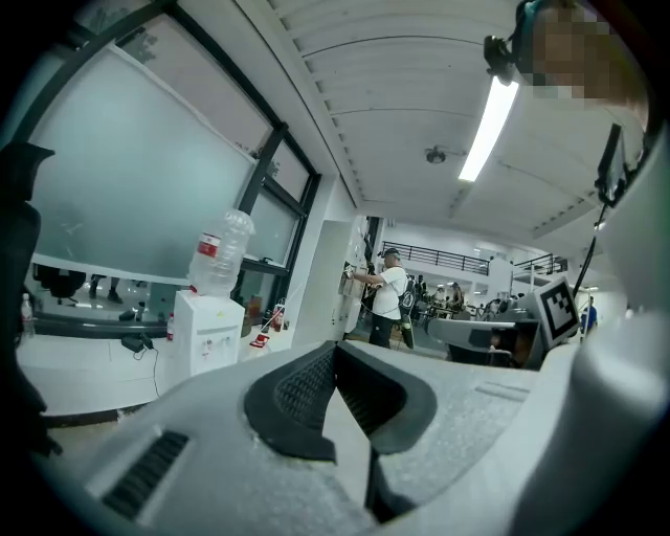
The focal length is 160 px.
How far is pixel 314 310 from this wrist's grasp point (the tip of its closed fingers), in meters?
1.85

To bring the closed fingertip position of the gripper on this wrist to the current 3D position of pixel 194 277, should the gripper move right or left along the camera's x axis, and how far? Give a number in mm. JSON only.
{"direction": "left", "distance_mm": 734}

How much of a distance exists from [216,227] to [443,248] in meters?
6.50

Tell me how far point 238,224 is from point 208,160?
81.1cm

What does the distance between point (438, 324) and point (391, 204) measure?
335.3 cm

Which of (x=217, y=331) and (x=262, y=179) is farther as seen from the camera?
(x=262, y=179)

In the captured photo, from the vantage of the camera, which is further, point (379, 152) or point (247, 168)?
point (379, 152)

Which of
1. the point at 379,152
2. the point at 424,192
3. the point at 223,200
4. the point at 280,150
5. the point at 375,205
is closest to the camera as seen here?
the point at 223,200

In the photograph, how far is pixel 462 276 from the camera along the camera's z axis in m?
4.82

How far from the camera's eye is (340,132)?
5.637 feet

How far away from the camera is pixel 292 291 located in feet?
6.51

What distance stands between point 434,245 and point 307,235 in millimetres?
5253

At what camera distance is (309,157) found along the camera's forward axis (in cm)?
196.1

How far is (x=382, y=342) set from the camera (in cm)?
166.7

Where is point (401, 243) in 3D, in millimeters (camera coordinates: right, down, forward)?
(2541, -681, 5808)

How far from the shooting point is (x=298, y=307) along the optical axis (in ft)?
6.27

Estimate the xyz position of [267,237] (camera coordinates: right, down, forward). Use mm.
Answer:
(-771, -271, 1690)

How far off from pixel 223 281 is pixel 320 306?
1279mm

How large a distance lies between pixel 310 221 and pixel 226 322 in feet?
5.59

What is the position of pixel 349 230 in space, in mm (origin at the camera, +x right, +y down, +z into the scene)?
(168, -377, 1939)

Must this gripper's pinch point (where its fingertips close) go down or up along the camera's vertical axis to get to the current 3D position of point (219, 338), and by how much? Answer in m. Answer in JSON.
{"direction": "down", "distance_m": 0.371}

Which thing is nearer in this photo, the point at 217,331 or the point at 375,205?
the point at 217,331

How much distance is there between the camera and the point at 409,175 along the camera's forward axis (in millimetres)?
2134

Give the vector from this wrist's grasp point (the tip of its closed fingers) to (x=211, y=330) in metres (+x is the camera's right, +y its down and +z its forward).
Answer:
(-0.628, 0.295, 0.524)

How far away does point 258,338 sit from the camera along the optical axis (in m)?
1.14

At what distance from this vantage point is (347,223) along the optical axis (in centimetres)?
197.0

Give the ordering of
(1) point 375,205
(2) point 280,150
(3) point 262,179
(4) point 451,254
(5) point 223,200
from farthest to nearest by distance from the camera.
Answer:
(4) point 451,254 > (1) point 375,205 > (2) point 280,150 > (3) point 262,179 > (5) point 223,200
